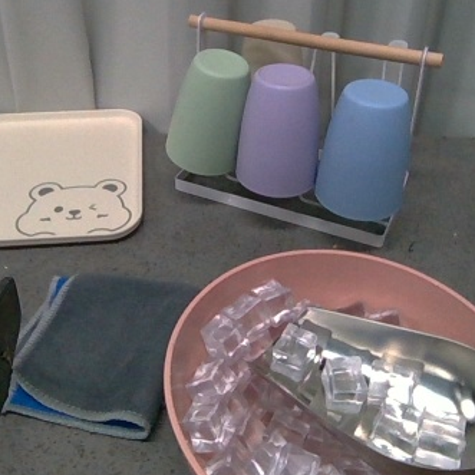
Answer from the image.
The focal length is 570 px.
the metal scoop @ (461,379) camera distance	30.7 centimeters
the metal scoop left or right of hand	right
